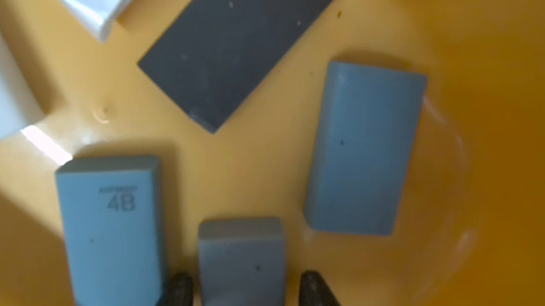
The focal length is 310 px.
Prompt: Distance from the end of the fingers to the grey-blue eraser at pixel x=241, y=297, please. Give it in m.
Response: 0.008 m

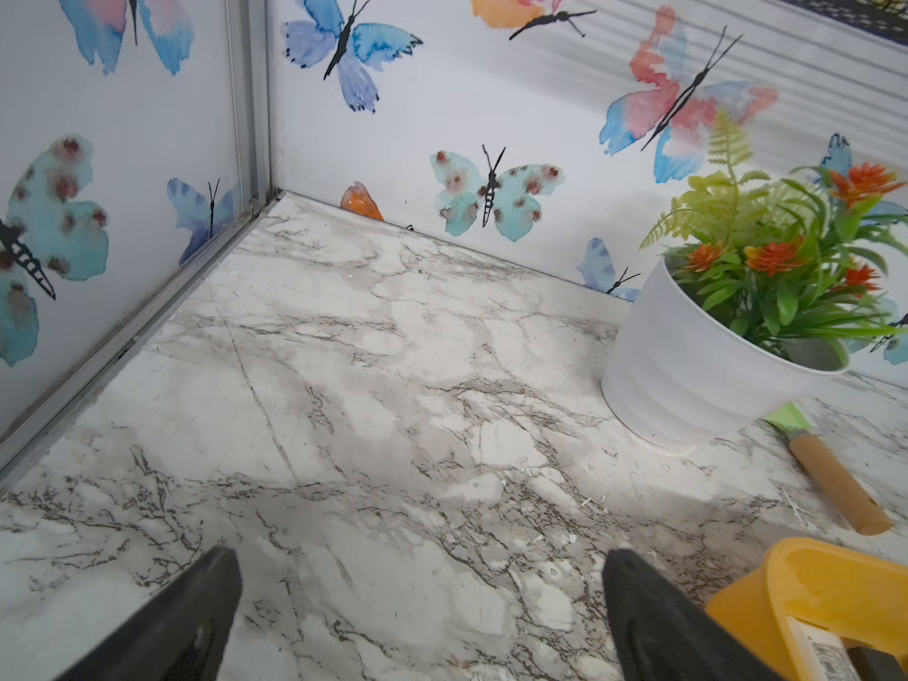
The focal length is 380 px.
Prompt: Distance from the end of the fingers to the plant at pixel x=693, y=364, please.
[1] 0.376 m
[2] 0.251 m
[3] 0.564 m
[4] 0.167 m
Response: [2]

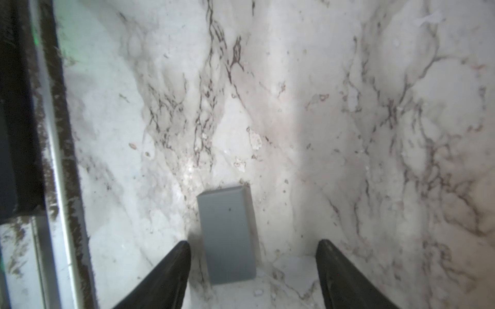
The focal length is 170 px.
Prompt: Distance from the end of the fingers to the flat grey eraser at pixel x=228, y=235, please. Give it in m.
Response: 0.017 m

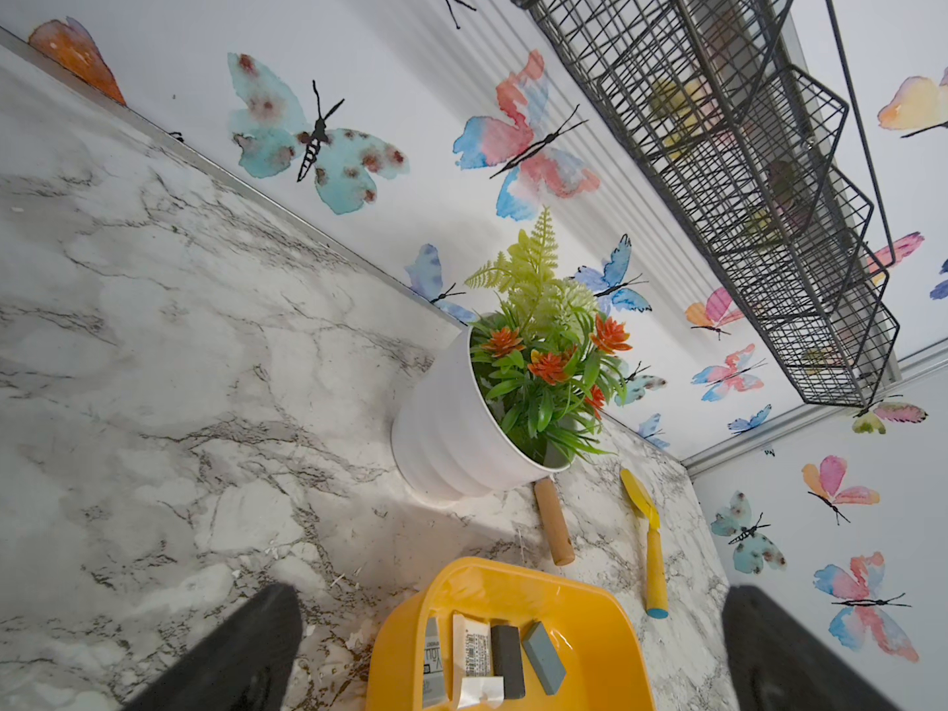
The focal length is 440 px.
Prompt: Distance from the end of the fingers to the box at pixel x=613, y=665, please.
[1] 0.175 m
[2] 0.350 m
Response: [2]

